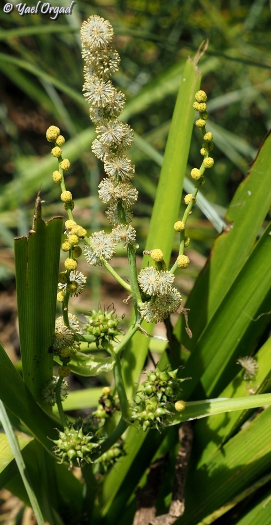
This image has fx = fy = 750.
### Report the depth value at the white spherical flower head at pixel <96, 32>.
About 29.1 centimetres.

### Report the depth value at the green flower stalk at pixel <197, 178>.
About 30.9 centimetres.

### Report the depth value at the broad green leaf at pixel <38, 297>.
About 31.7 centimetres.

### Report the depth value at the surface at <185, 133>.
About 40.6 centimetres.

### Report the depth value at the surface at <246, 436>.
About 38.4 centimetres.

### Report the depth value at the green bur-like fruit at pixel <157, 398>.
About 33.6 centimetres.

